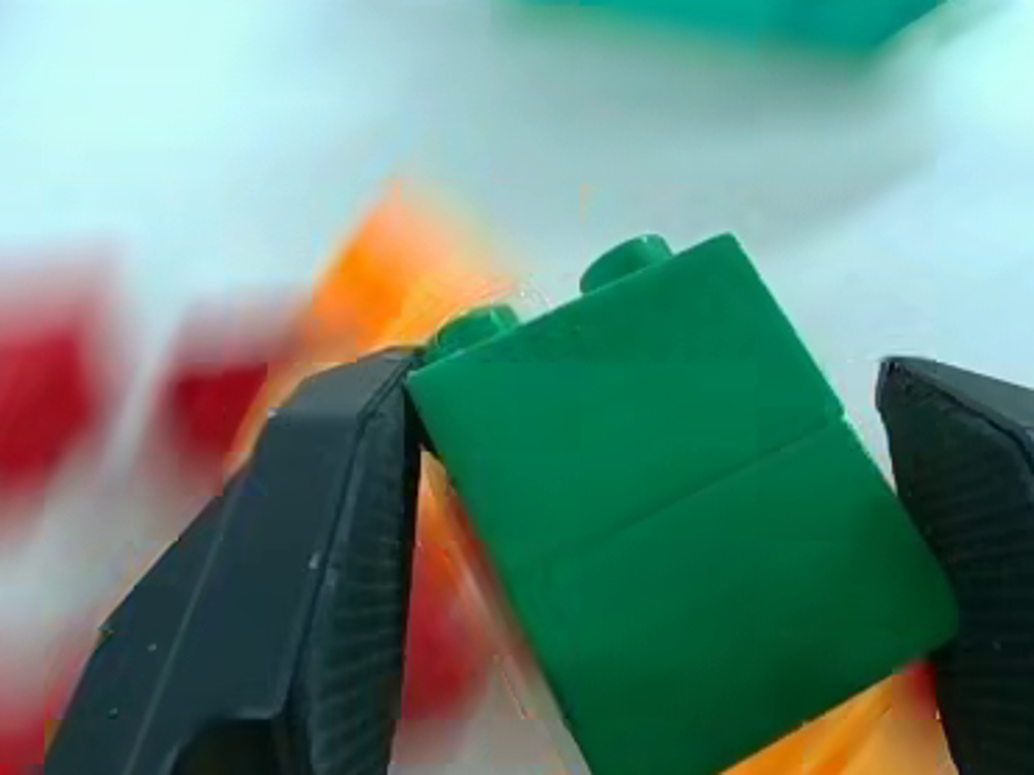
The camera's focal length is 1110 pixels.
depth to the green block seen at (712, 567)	8.7 cm
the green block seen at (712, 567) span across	3.1 cm
